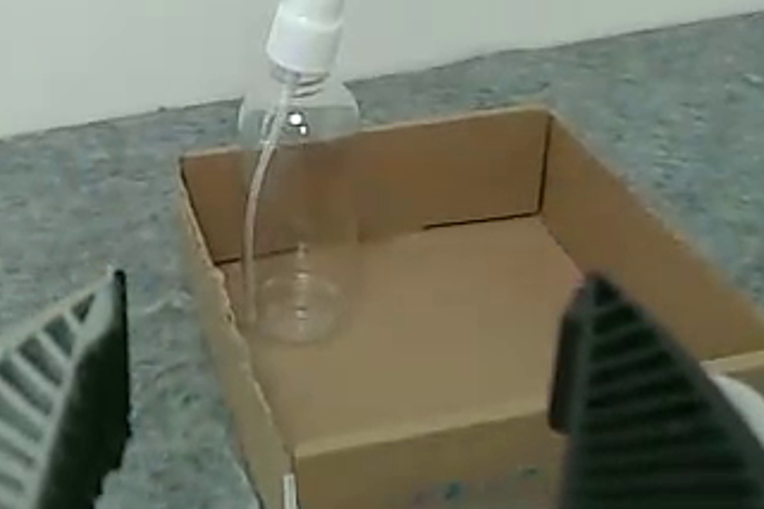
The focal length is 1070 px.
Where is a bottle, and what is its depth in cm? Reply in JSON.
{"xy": [297, 123], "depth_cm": 36.6}
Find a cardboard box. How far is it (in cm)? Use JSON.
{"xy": [409, 440], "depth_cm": 28.7}
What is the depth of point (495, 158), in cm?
44.4
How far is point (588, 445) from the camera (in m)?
0.096
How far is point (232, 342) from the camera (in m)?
0.335
